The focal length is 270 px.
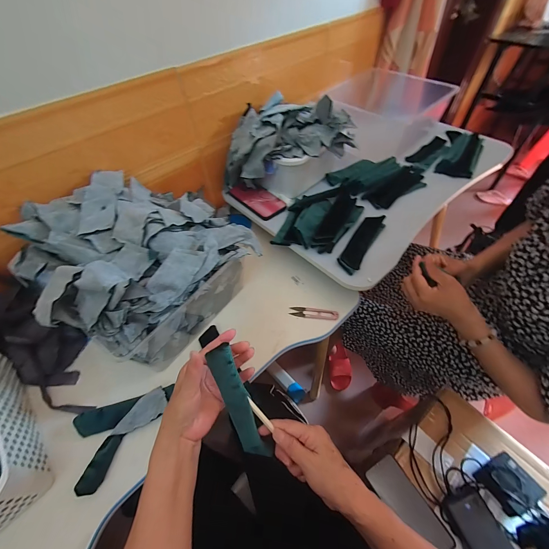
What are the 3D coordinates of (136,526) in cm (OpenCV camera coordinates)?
(-15.8, 28.6, 30.3)

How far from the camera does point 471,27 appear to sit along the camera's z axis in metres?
1.57

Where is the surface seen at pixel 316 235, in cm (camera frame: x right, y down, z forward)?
(9.1, -8.4, 57.5)

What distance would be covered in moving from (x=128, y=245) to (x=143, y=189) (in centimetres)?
20.5

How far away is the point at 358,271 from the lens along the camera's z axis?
1.773 feet

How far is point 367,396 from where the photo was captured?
42.06 inches

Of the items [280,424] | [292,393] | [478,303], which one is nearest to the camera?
[280,424]

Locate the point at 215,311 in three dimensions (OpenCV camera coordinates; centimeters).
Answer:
(-12.4, 7.9, 56.3)

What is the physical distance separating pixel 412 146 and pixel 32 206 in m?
0.99

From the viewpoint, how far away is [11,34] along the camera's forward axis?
43.6cm

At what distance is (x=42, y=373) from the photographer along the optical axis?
0.51 m

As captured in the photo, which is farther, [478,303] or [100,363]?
[478,303]

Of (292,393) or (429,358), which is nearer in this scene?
(429,358)

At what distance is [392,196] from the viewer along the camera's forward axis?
2.307ft

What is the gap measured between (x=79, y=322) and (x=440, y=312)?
1.895 feet

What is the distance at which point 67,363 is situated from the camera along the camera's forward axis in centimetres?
53.0

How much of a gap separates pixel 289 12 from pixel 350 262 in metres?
0.67

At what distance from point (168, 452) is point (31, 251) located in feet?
1.32

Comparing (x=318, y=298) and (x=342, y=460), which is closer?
(x=342, y=460)

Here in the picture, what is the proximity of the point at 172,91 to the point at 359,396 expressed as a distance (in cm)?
116.7

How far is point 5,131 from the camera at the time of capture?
41.6cm

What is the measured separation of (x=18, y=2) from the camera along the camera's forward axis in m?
0.43

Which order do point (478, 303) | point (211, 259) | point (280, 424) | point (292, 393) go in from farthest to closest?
1. point (292, 393)
2. point (478, 303)
3. point (211, 259)
4. point (280, 424)
